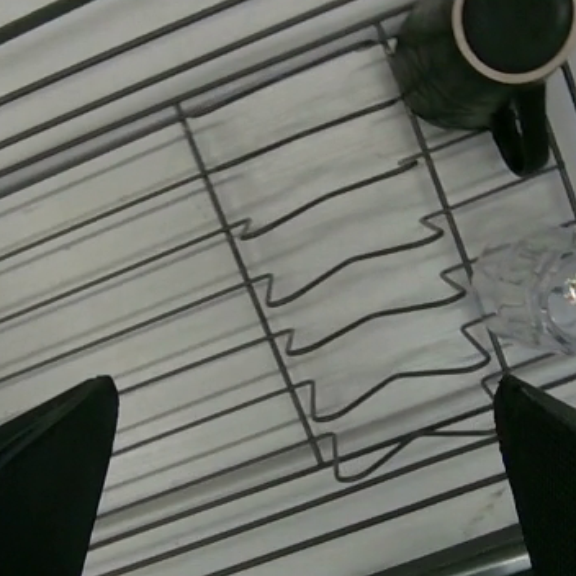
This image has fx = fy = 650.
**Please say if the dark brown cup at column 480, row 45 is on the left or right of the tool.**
Right.

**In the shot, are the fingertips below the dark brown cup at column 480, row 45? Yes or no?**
Yes.

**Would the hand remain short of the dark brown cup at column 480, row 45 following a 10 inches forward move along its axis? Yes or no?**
No.

